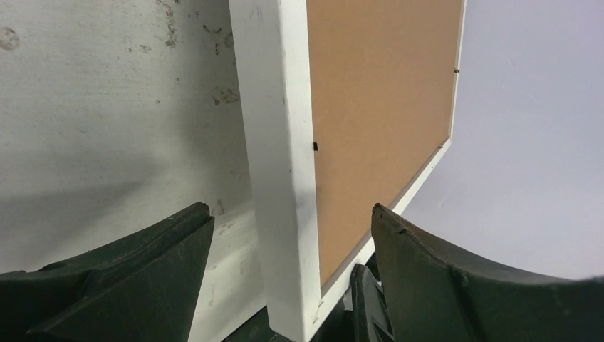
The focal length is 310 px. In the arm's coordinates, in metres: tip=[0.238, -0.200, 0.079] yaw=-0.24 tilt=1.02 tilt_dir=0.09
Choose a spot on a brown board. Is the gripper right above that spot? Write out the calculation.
Brown board: at (382, 42)
Spot straight below the gripper: (289, 209)
Gap right in the picture ≈ 0.130 m
Gap up in the picture ≈ 0.052 m
Picture right, in the arm's axes = (cos(yaw), sin(yaw)) = (cos(-0.24), sin(-0.24)) = (0.971, -0.238)
Picture up, in the arm's axes = (-sin(yaw), cos(yaw)) = (0.238, 0.971)
Move = gap right · picture right + gap up · picture up = 0.130 · (0.971, -0.238) + 0.052 · (0.238, 0.971) = (0.139, 0.020) m
New position = tip + move = (0.238, -0.200) + (0.139, 0.020) = (0.377, -0.180) m
Length of the move = √(0.139² + 0.020²) = 0.140 m
Lined up (within 0.02 m)? 0.140 ≥ 0.02, so no
